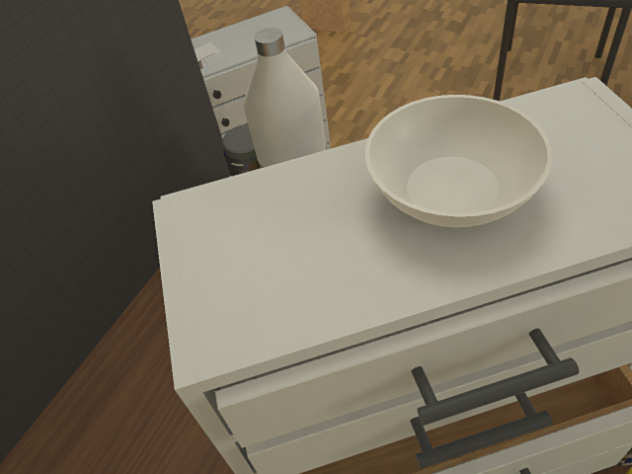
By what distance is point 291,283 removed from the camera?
1.181 ft

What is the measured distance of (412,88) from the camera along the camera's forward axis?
244.7 cm

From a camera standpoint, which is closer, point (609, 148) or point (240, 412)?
point (240, 412)

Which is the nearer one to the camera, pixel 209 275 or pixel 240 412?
pixel 240 412

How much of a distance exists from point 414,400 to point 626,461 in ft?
1.321

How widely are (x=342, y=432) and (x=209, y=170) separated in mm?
680

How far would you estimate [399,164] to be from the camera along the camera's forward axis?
15.89 inches

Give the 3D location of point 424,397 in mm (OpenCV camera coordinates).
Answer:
(68, 101, 348)

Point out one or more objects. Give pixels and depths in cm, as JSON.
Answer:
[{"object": "bowl", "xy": [458, 159], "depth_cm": 41.0}]

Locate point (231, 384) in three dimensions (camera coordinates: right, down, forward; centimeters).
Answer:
(-5.3, 9.3, 34.9)

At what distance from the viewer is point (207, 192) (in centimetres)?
42.6

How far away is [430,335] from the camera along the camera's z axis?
0.341 metres

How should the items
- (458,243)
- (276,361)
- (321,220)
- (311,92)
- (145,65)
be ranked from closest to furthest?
(276,361)
(458,243)
(321,220)
(311,92)
(145,65)

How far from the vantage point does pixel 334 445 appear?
419 millimetres

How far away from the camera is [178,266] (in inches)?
14.99

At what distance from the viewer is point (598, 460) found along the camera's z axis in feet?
1.753

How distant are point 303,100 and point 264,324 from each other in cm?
33.6

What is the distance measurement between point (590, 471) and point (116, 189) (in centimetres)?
68.6
